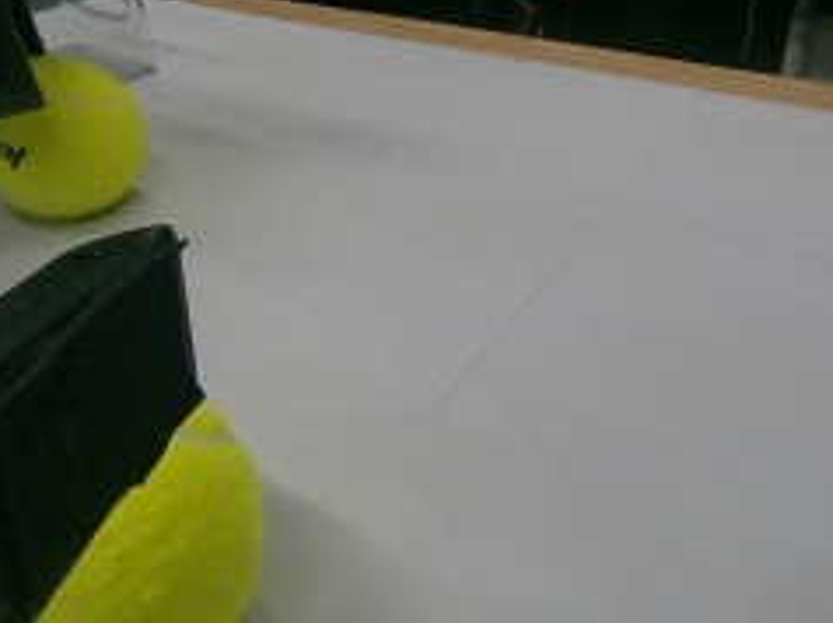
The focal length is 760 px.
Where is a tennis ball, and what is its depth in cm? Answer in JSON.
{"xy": [61, 152], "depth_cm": 29.3}
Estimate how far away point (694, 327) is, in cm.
26.0
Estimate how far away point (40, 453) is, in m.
0.061
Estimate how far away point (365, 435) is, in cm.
21.8
